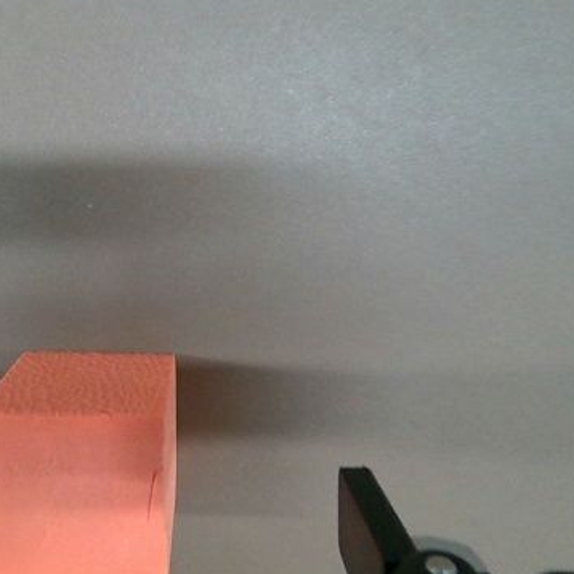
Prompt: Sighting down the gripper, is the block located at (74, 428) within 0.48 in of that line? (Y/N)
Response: N

